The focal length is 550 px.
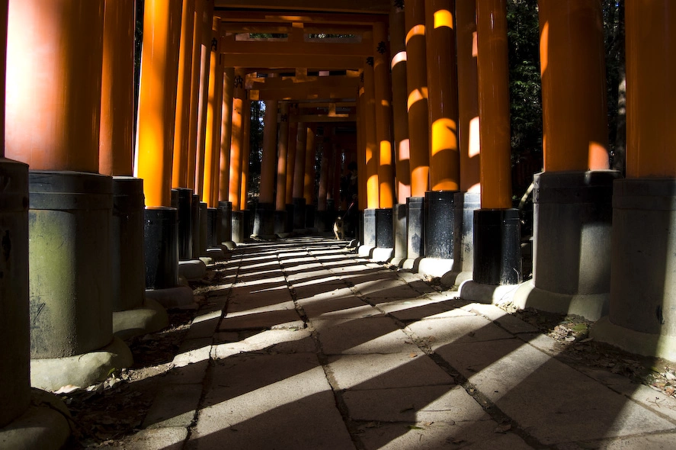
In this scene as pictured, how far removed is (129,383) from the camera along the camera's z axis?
302 cm

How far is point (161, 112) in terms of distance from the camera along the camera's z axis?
5.69 metres

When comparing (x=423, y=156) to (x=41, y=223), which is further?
(x=423, y=156)

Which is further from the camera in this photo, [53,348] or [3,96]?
[53,348]

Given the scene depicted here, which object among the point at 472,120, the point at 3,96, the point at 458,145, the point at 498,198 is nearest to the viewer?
the point at 3,96

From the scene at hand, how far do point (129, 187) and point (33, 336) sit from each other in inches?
65.9

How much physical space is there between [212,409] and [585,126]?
3444mm

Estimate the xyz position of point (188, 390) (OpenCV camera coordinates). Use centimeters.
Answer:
(-77, 86, 285)

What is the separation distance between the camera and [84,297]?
2.86 meters

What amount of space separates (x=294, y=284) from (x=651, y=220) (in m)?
4.44

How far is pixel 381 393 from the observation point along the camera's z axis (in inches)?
108

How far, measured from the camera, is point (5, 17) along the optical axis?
6.72 feet

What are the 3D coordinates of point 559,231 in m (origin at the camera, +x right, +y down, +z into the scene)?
(1.73, 0.05, 4.29)

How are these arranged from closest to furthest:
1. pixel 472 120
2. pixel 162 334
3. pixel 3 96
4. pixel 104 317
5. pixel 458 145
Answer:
pixel 3 96, pixel 104 317, pixel 162 334, pixel 472 120, pixel 458 145

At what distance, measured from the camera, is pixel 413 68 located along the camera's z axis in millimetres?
8219

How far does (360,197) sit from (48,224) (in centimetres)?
1150

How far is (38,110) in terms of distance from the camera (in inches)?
111

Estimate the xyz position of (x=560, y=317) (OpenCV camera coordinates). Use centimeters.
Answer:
(168, 70, 416)

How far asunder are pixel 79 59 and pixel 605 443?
121 inches

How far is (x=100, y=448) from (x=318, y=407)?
0.93 meters

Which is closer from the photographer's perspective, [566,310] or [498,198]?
[566,310]

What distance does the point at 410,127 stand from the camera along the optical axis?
8.51 metres

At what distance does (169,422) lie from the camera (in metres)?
2.42
